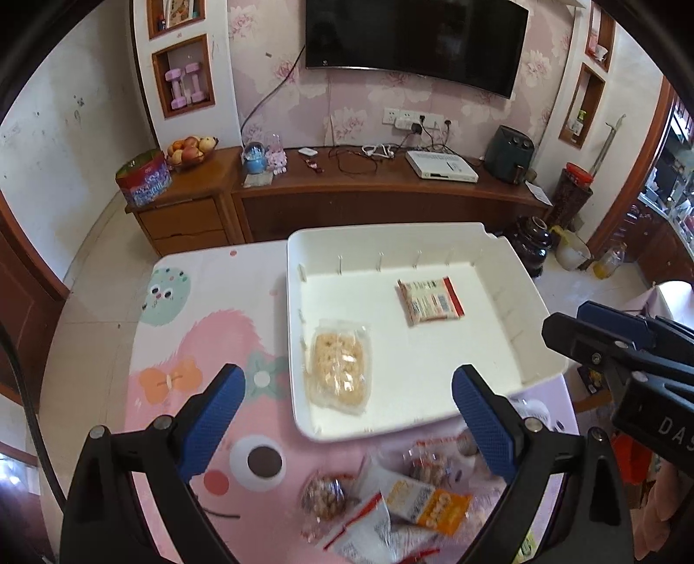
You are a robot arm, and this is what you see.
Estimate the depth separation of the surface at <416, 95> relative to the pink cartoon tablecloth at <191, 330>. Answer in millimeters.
711 millimetres
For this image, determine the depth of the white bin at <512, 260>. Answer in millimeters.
329 millimetres
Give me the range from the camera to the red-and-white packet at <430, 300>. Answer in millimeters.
361 millimetres
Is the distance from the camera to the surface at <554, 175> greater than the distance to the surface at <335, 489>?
yep
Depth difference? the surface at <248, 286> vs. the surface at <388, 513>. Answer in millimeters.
188 millimetres
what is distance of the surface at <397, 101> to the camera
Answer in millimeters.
1077 millimetres
